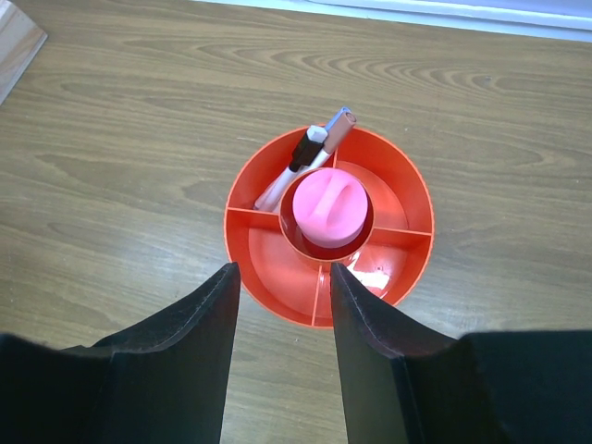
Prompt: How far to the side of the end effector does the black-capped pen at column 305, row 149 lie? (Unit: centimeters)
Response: right 1.2 cm

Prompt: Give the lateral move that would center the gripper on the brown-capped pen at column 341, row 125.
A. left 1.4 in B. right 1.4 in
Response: B. right 1.4 in

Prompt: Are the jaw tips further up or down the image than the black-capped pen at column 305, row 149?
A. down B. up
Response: A. down

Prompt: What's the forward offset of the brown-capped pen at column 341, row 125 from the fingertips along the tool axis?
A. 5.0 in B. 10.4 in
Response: A. 5.0 in

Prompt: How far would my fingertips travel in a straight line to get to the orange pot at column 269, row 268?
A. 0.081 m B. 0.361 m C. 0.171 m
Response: C. 0.171 m

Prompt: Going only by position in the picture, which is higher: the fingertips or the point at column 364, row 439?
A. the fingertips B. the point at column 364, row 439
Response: A. the fingertips

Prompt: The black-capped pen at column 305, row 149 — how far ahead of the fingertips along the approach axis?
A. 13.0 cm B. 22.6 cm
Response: A. 13.0 cm

